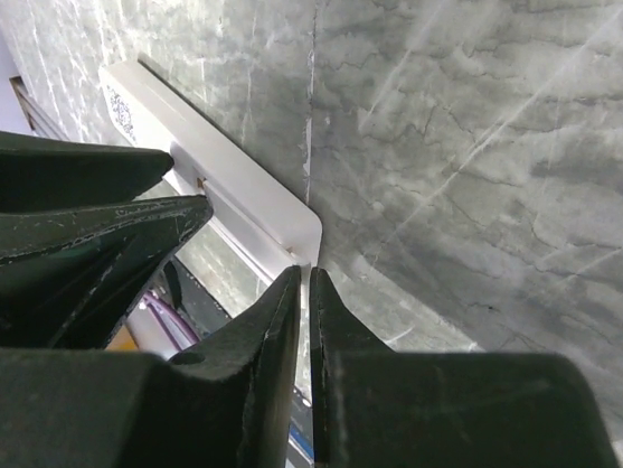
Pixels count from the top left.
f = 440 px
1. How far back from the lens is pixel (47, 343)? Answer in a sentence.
The camera sees pixel (47, 343) at a depth of 14.4 cm.
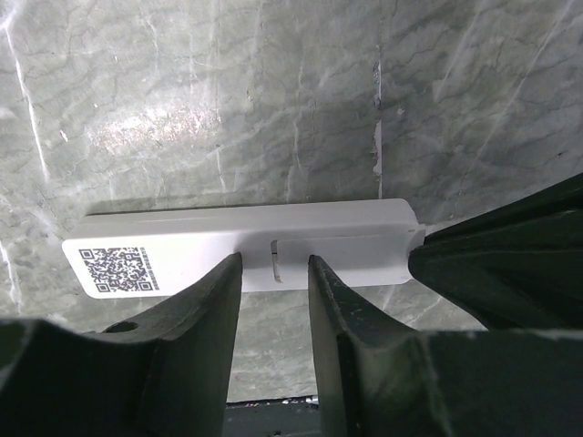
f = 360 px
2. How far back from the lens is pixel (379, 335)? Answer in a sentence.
The camera sees pixel (379, 335) at a depth of 7.1 cm.
